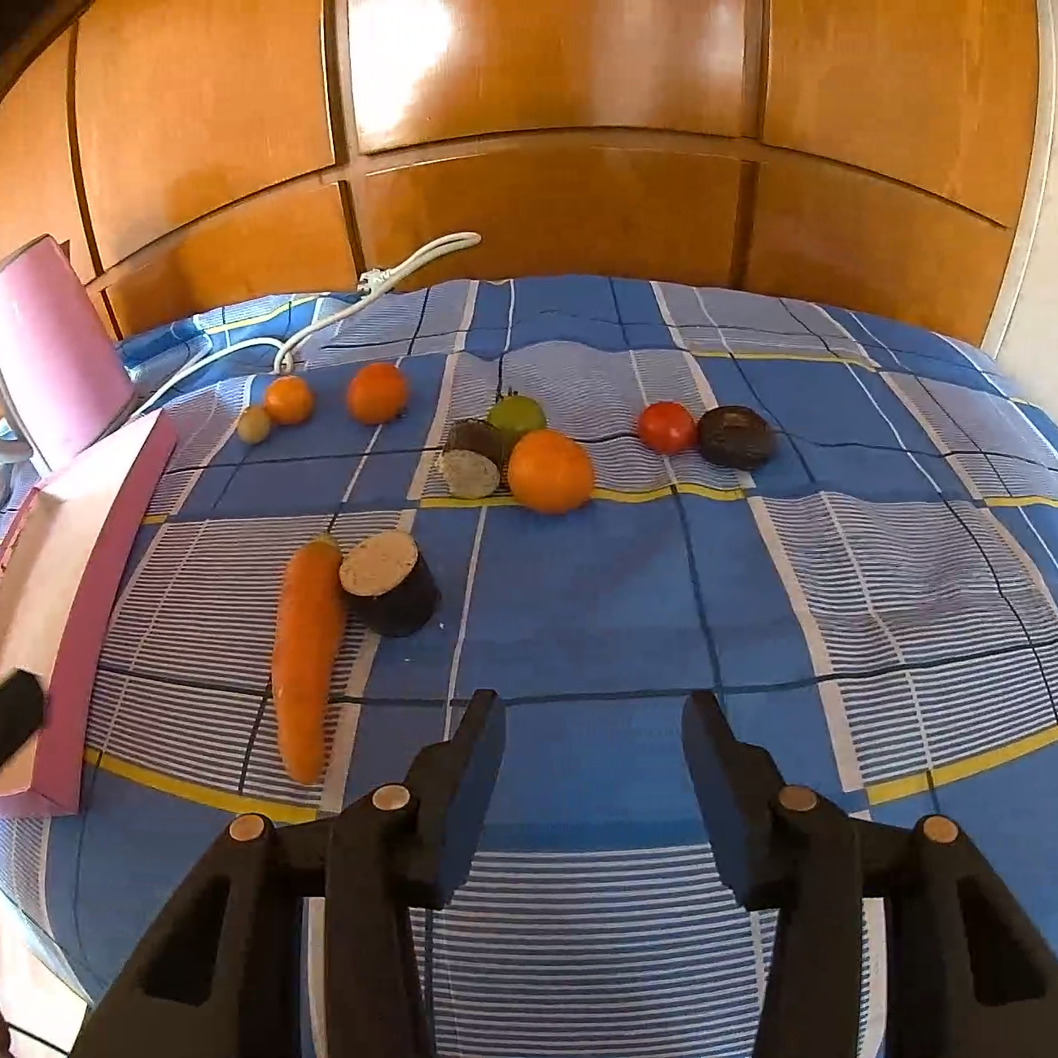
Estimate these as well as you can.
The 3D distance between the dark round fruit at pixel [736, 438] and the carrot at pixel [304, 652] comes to 21.9 cm.
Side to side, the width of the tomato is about 3.1 cm.
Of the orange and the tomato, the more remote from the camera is the tomato.
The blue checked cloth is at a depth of 20.5 cm.
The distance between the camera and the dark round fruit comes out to 24.4 cm.
